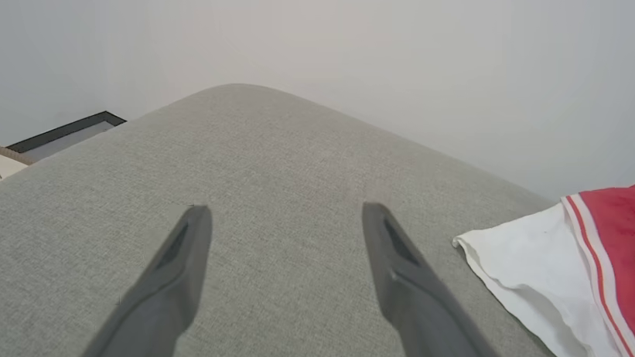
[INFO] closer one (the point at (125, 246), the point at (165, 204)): point at (125, 246)
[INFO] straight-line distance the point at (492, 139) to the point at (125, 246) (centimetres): 58
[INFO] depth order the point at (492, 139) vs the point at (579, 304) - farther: point at (492, 139)
